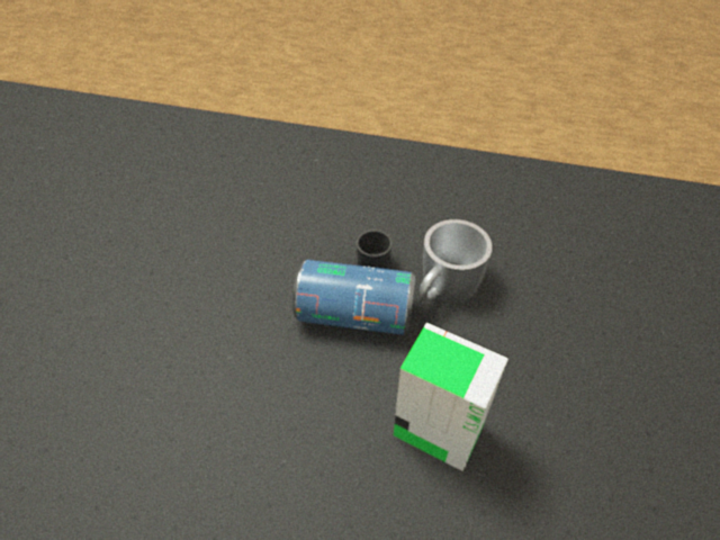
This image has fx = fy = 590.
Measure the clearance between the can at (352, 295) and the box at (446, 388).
0.057 meters
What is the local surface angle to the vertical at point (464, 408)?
0 deg
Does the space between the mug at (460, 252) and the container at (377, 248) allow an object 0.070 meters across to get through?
no
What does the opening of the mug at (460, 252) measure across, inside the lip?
0.062 meters
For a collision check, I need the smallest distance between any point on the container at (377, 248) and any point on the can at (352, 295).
0.024 meters
